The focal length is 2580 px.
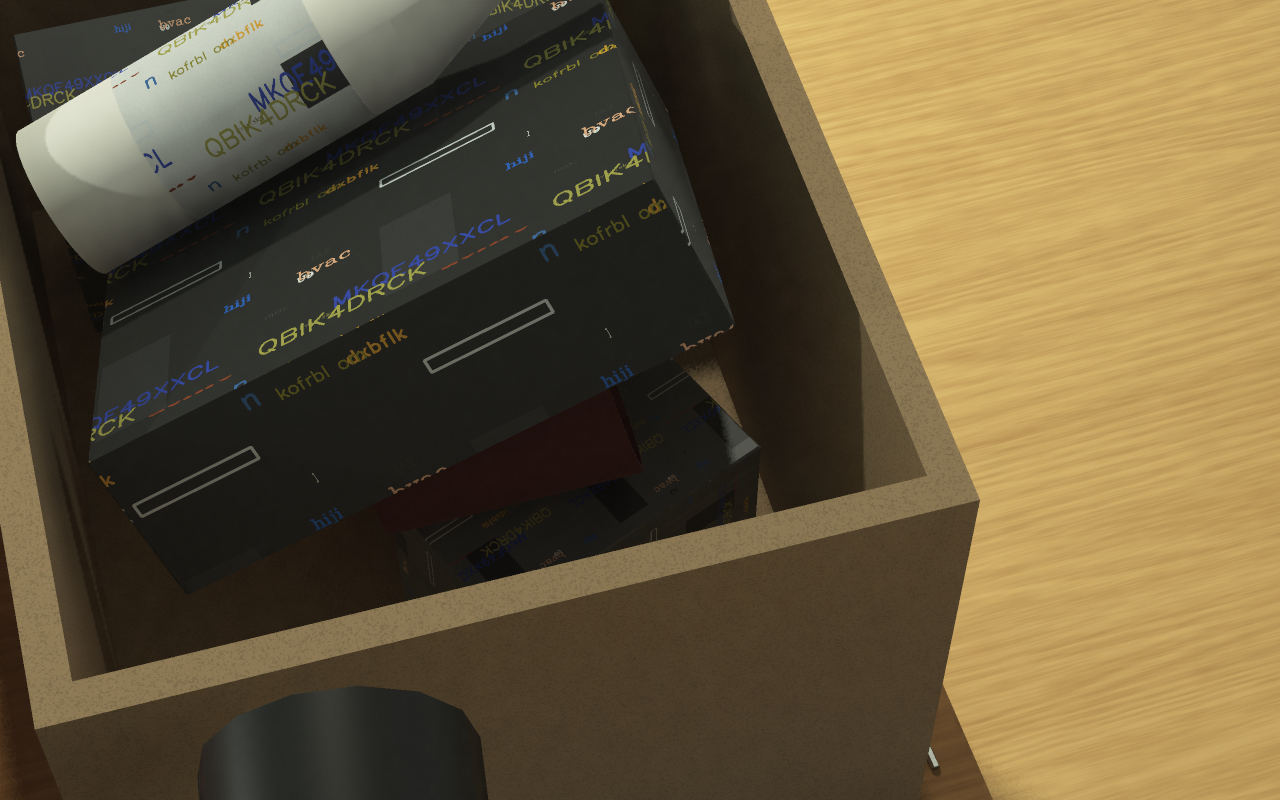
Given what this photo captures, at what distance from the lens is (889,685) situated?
906mm

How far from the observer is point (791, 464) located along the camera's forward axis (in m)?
1.02

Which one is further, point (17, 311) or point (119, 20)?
point (119, 20)

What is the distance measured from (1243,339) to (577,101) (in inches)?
53.21

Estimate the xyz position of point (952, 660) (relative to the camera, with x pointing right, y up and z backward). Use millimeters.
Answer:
(238, -198, -1961)

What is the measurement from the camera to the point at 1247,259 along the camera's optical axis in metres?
2.19

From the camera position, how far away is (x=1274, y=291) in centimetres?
216.5

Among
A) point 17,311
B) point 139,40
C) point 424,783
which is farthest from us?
point 139,40

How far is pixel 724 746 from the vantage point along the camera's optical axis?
90.8 centimetres

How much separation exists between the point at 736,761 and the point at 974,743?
1031mm

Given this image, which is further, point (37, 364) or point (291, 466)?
point (37, 364)

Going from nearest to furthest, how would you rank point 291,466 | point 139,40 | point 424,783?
point 424,783
point 291,466
point 139,40

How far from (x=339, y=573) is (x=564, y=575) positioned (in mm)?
273

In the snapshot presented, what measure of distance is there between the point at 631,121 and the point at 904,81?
1.47 m

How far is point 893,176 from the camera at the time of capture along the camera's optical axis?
2236 mm

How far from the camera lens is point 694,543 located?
0.81 metres

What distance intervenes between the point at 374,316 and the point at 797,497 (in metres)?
0.24

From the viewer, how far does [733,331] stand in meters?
1.07

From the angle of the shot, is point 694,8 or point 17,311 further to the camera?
point 694,8

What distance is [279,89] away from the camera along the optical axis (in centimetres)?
90.2

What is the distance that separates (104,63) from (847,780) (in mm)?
389

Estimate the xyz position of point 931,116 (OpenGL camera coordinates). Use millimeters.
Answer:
(257, 250, -2276)

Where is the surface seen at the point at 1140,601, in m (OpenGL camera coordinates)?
(0.386, -0.156, -1.992)
